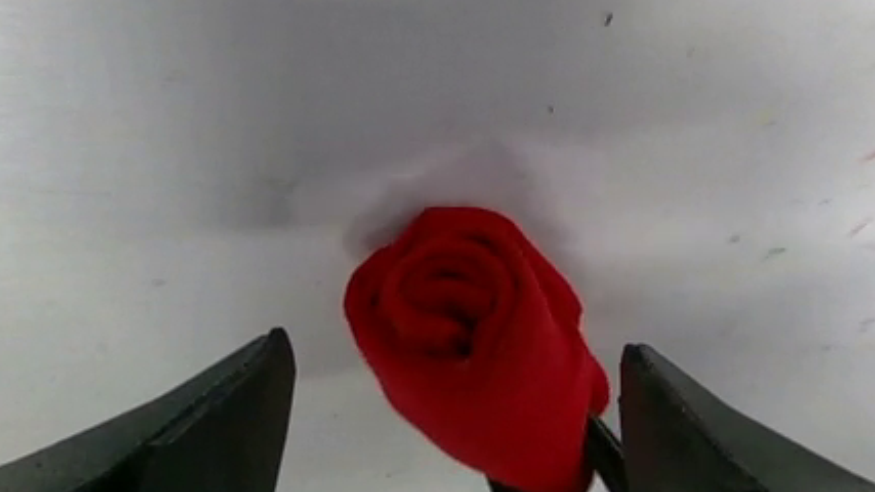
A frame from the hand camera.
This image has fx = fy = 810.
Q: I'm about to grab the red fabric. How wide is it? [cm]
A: 5.1 cm wide.
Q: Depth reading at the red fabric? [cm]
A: The depth is 16.9 cm.
